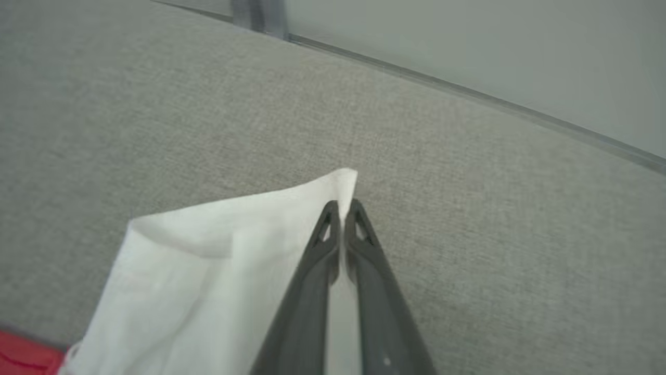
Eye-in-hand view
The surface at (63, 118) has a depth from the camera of 140 mm.
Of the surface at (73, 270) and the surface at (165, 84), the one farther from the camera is the surface at (165, 84).
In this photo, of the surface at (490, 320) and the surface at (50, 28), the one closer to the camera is the surface at (490, 320).
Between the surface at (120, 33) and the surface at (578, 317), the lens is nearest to the surface at (578, 317).
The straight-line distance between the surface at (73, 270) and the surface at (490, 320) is 207 mm.
